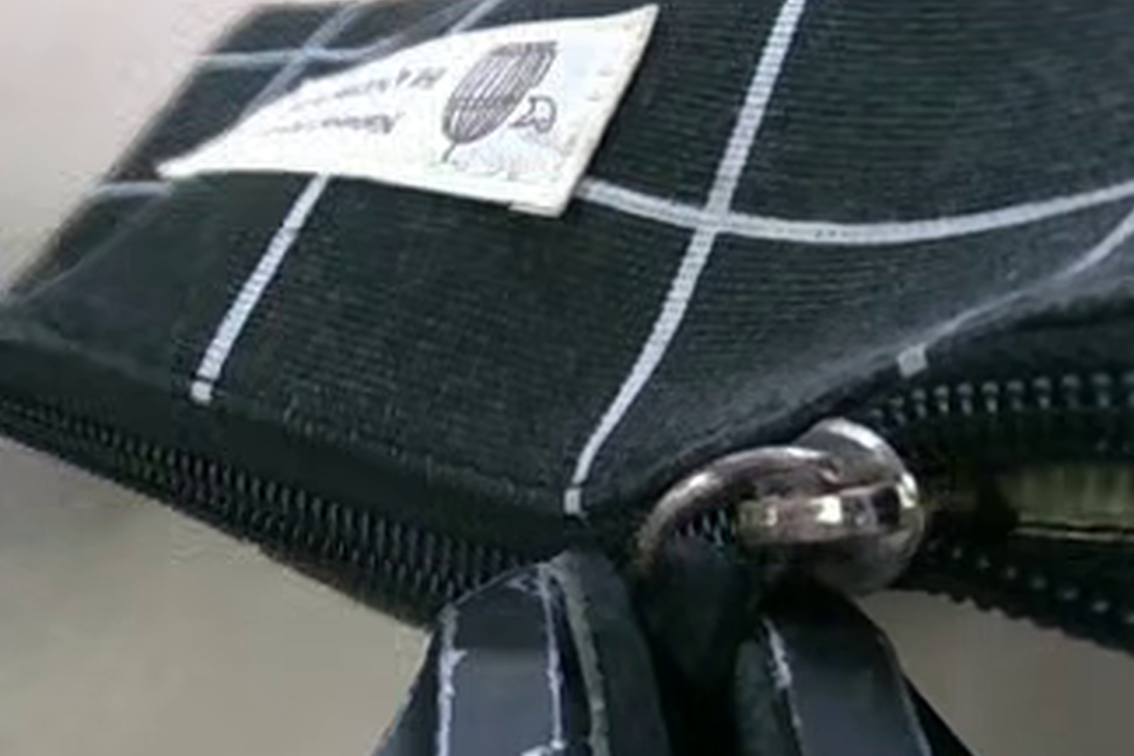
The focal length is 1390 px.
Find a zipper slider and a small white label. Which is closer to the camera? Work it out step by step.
Zipper slider: at (831, 505), depth ≈ 7.6 cm
Small white label: at (481, 117), depth ≈ 13.5 cm
Comparison: 7.6 < 13.5
Closer to the camera: zipper slider
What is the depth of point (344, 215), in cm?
13.5
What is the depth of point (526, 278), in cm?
12.0
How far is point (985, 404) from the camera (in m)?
0.074
